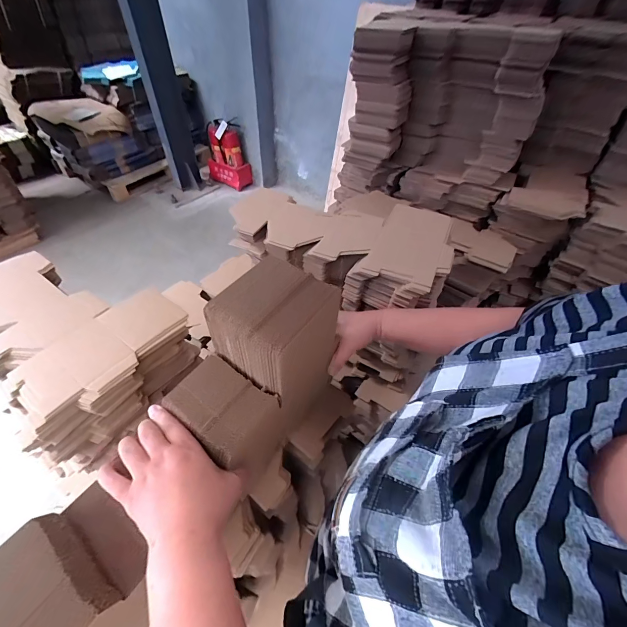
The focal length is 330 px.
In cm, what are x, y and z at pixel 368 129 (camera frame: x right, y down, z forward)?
(12.4, -41.7, 73.8)

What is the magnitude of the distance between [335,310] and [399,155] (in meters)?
0.553

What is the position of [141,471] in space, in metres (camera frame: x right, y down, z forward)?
(-0.160, 0.147, 0.303)

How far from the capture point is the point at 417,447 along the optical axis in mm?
242

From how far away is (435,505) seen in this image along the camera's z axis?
191 mm

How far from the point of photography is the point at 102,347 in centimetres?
52.6

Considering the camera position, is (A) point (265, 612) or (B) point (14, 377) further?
(A) point (265, 612)

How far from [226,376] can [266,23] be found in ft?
5.465

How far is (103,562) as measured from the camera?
285mm

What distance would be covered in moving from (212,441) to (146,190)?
2261 mm

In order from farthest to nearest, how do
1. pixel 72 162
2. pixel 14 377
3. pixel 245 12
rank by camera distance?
pixel 72 162 > pixel 245 12 > pixel 14 377

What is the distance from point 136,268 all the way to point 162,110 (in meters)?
0.907

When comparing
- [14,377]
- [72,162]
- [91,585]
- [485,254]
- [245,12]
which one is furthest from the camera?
[72,162]

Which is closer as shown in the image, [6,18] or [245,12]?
[245,12]

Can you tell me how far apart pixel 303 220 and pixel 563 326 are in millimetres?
464

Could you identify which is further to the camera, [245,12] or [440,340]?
[245,12]

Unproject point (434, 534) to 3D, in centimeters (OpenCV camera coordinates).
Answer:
(6.7, 12.2, 17.9)

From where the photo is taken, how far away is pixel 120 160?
6.452 feet

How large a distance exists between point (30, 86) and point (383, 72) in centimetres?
224.9

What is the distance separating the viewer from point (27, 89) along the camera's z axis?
1824mm

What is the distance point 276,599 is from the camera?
24.35 inches

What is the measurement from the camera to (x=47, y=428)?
0.451m

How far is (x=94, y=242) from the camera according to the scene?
1957mm
